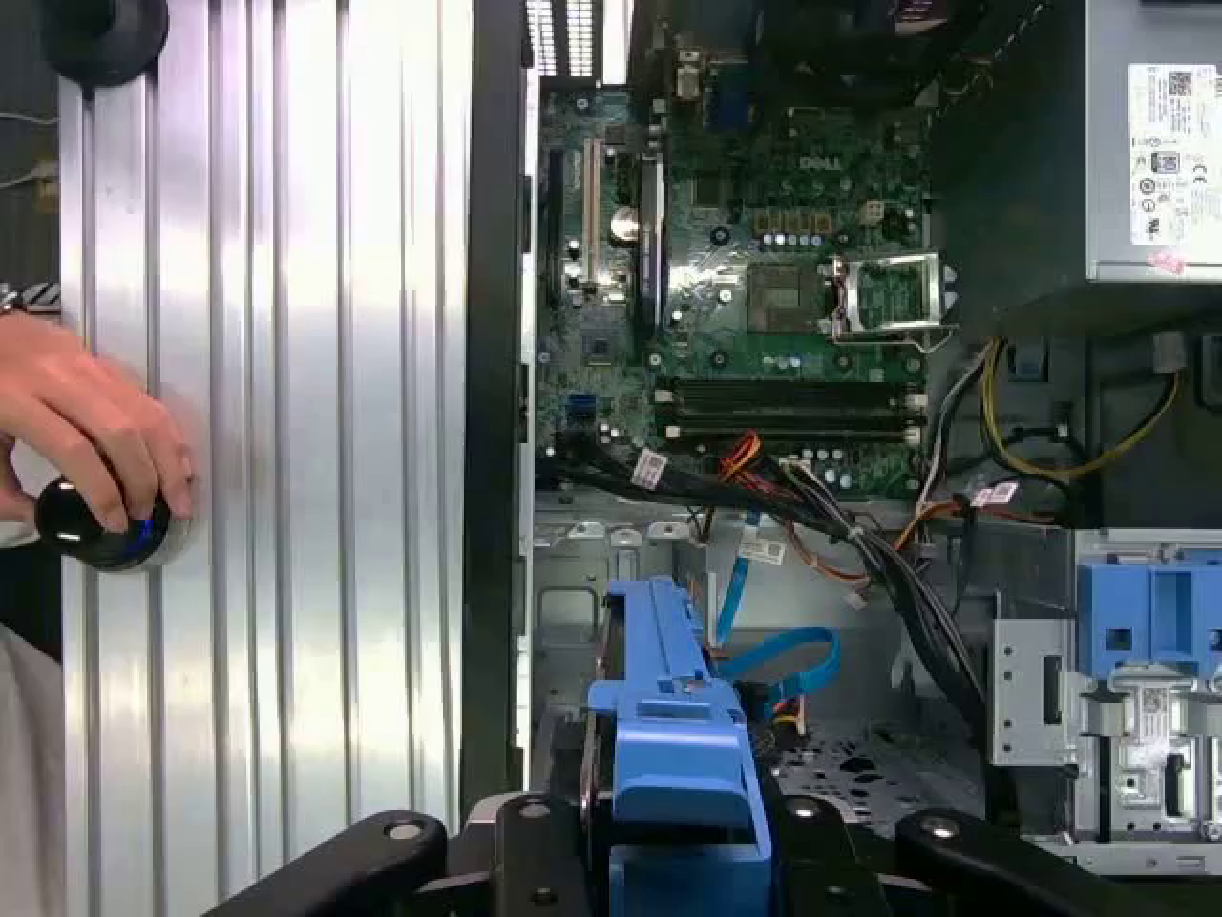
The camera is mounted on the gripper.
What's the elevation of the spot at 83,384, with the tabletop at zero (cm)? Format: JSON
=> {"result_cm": 6.0}
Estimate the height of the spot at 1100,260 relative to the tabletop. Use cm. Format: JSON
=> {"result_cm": 15.5}
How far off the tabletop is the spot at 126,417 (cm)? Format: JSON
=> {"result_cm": 5.5}
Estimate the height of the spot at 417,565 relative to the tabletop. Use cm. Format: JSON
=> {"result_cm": 0.0}
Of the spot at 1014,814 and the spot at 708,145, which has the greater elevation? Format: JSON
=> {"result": "spot at 1014,814"}
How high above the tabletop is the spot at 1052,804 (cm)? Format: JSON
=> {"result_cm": 14.9}
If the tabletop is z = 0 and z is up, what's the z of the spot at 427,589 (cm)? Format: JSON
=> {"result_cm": 0.0}
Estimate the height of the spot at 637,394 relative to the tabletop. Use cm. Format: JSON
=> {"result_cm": 1.8}
